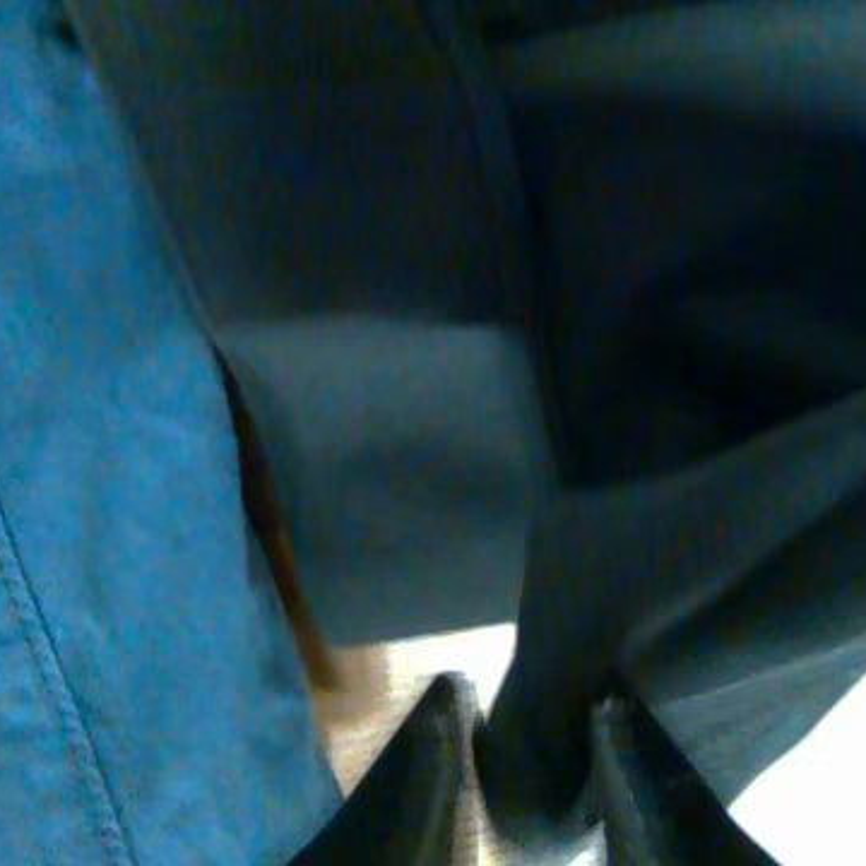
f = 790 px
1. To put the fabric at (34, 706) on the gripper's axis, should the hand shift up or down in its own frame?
down
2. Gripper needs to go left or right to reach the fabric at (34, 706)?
left
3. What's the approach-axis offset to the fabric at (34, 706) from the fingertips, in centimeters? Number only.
2.5
